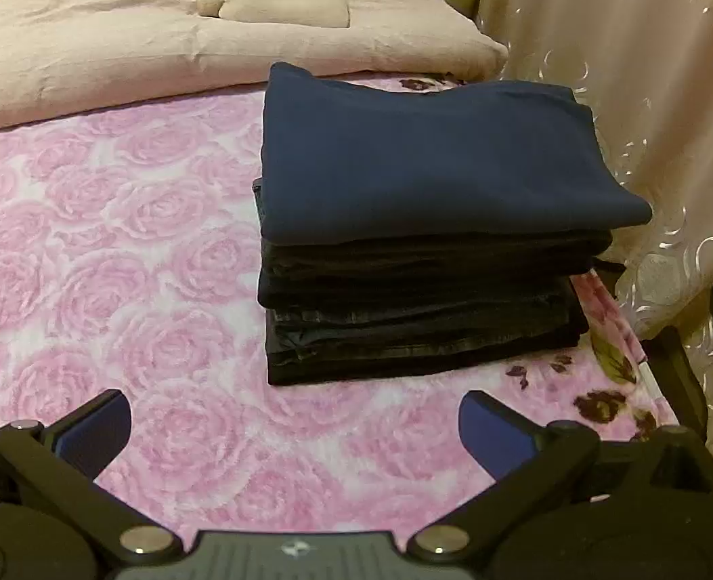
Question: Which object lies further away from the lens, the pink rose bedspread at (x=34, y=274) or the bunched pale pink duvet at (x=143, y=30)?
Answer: The bunched pale pink duvet.

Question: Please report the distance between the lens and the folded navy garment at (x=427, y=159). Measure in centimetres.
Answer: Approx. 39.8 cm.

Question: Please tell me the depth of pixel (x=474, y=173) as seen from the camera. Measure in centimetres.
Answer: Approx. 39.4 cm.

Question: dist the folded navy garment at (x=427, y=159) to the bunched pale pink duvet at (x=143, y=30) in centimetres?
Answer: Approx. 64.4 cm.

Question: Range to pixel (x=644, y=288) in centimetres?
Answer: Approx. 104.9 cm.

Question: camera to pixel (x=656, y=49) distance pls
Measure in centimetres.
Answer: Approx. 89.9 cm.

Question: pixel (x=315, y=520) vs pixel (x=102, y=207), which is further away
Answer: Pixel (x=102, y=207).

